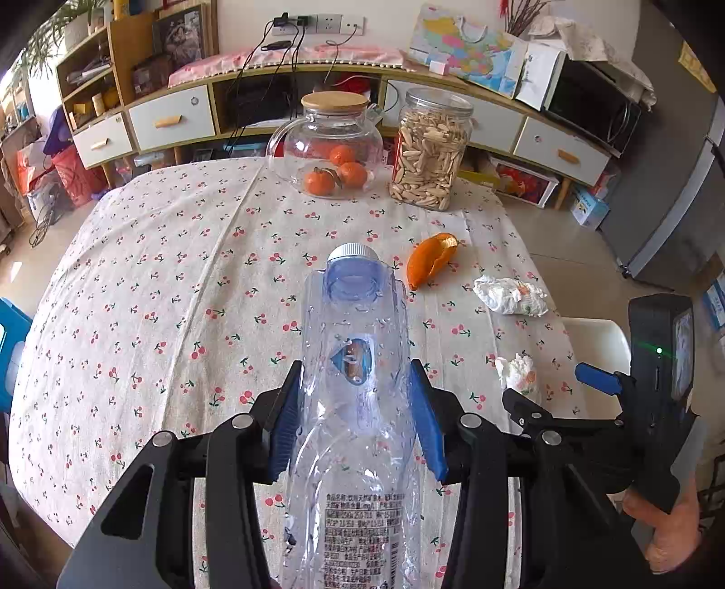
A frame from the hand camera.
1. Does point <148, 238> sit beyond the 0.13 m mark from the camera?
yes
